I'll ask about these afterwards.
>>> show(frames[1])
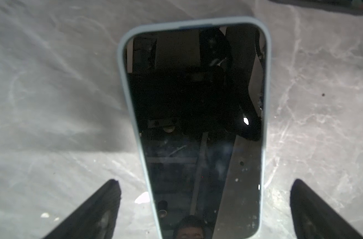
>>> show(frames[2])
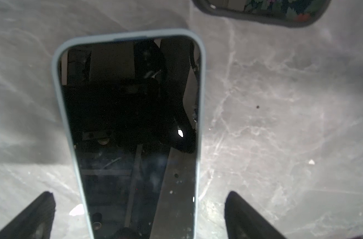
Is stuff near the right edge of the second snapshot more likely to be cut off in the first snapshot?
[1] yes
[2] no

1

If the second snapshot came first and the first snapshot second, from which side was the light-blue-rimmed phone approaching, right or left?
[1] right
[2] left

2

